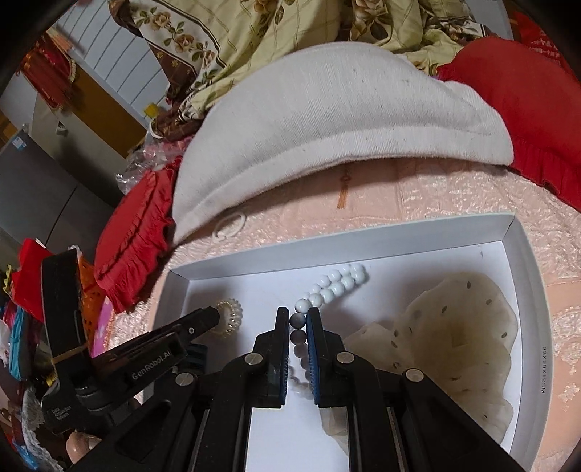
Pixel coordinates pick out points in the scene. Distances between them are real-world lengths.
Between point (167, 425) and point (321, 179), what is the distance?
0.243m

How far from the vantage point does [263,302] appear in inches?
7.64

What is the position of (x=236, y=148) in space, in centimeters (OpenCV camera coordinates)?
(-5.5, -10.7, 19.7)

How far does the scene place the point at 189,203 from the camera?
24.7 centimetres

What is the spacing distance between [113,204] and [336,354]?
1.878 m

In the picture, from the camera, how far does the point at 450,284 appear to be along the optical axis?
10.3 cm

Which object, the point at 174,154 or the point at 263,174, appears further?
the point at 174,154

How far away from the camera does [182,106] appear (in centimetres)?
57.9

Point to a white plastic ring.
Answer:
(230, 225)

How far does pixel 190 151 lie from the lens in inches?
9.92

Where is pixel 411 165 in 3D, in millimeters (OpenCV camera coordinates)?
(115, -89, 179)

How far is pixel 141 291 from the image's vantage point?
285mm

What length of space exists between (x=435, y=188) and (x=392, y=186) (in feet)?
0.137

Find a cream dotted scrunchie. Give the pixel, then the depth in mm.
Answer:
[454,327], 89 mm

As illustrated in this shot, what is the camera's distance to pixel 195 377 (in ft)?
0.221

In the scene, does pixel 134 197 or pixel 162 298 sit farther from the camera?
pixel 134 197

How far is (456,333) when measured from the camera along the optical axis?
0.284ft

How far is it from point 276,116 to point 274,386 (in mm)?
199

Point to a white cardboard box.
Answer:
[508,232]

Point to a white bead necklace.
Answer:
(338,283)
